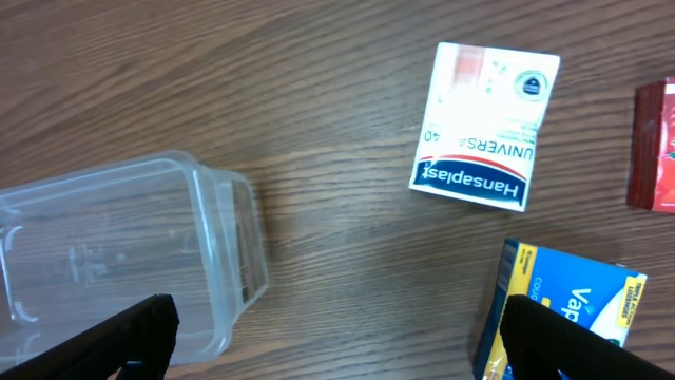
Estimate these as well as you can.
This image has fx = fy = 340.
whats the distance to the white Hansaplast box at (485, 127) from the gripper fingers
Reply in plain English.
Right now, the white Hansaplast box at (485, 127) is 18.8 centimetres from the gripper tips.
